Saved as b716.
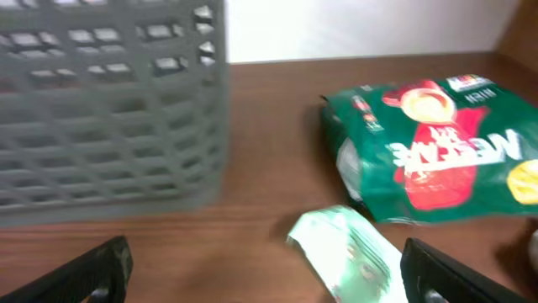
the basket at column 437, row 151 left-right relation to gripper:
Right
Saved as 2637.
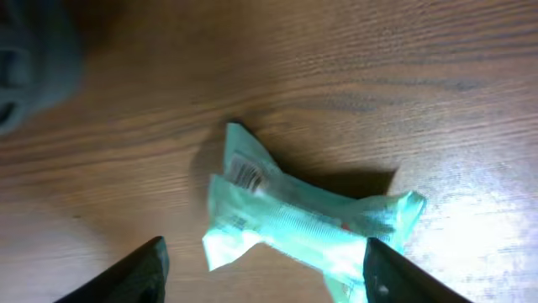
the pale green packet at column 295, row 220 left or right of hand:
Right
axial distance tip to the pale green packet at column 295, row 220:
0.039 metres
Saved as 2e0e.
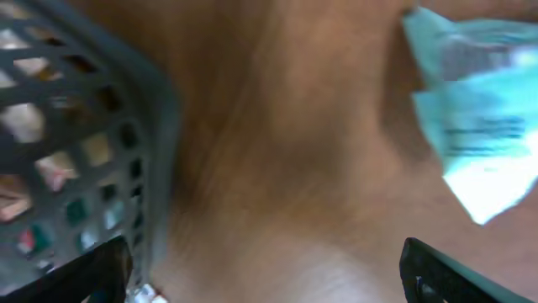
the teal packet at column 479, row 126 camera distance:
0.086 metres
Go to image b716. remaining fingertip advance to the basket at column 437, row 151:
0.177 metres
